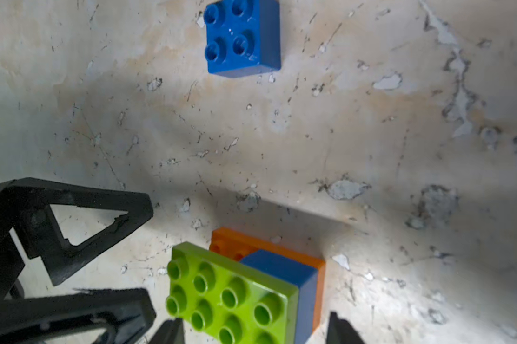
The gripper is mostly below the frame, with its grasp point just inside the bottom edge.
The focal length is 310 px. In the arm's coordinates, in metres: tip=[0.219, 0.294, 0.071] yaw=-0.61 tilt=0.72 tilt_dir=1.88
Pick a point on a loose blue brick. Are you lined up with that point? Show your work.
Loose blue brick: pixel (244, 32)
Going straight down, the gripper lands at: (282, 305)
Offset right in the image ~ -0.029 m
Offset up in the image ~ 0.102 m
Image right, in the arm's axes = (cos(yaw), sin(yaw)) = (cos(-0.61), sin(-0.61)) = (0.820, -0.573)
Image up, in the arm's axes = (-sin(yaw), cos(yaw)) = (0.573, 0.820)
Move = offset right * image right + offset up * image up = -0.029 * (0.820, -0.573) + 0.102 * (0.573, 0.820) = (0.035, 0.100) m
New position = tip + move = (0.219, 0.294) + (0.035, 0.100) = (0.254, 0.394) m
Length of the move = sqrt(0.035**2 + 0.100**2) = 0.106 m
Lined up (within 0.02 m)? 0.106 >= 0.02, so no
